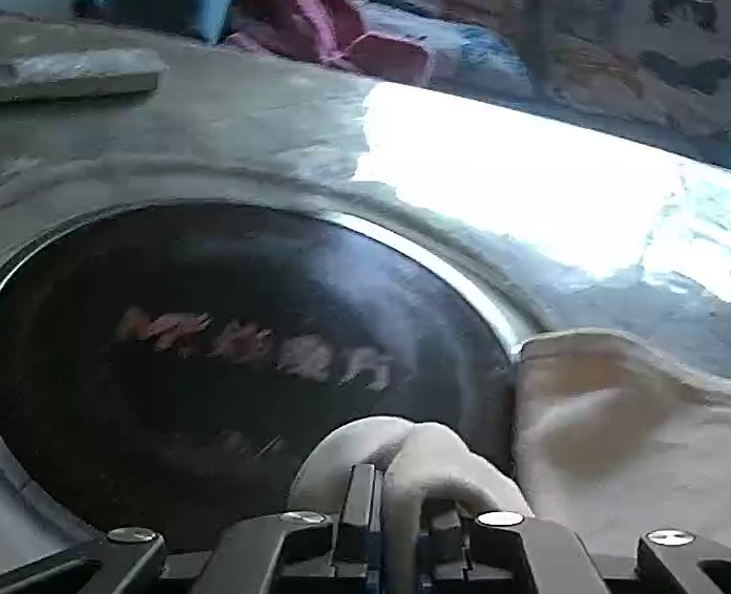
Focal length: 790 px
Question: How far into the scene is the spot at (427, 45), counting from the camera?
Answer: It's about 158.2 cm away.

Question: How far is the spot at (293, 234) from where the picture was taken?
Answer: The spot at (293, 234) sits about 40.3 cm away.

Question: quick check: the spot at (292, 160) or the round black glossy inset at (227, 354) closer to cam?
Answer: The round black glossy inset at (227, 354), by the look of it.

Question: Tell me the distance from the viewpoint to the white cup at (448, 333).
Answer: I don't see a white cup.

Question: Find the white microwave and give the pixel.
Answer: I can't tell, because I don't see any white microwave.

